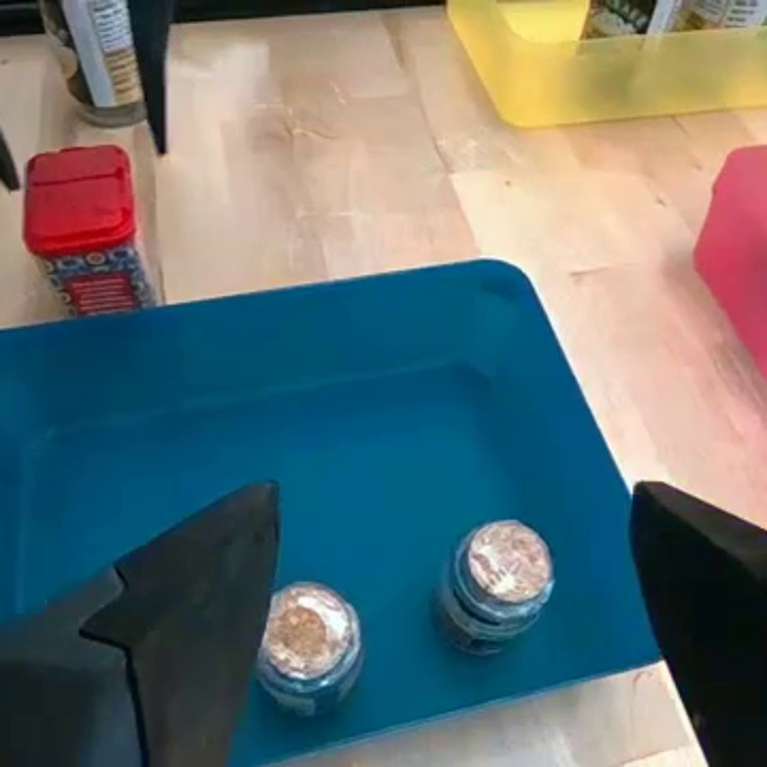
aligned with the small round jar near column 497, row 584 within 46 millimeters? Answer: Nope
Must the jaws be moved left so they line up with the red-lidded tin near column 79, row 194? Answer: Yep
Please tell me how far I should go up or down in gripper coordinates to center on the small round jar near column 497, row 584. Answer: 96 millimeters down
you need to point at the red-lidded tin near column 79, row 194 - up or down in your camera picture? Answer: Up
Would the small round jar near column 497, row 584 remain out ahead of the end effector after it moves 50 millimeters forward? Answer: Yep
